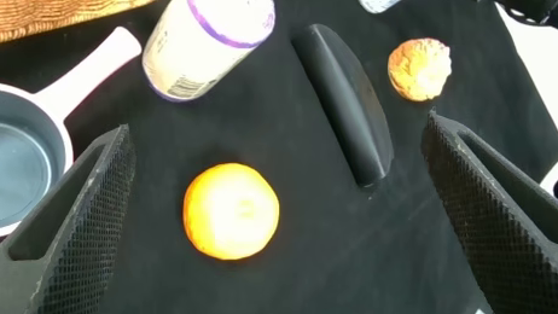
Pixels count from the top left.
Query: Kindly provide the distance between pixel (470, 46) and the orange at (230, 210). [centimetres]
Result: 52.4 centimetres
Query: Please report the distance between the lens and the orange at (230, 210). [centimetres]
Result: 28.3 centimetres
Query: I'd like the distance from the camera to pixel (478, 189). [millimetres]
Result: 100 millimetres
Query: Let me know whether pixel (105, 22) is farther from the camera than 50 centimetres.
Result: No
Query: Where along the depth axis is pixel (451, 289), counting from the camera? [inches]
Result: 18.5 inches
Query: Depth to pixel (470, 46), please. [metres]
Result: 0.627 metres
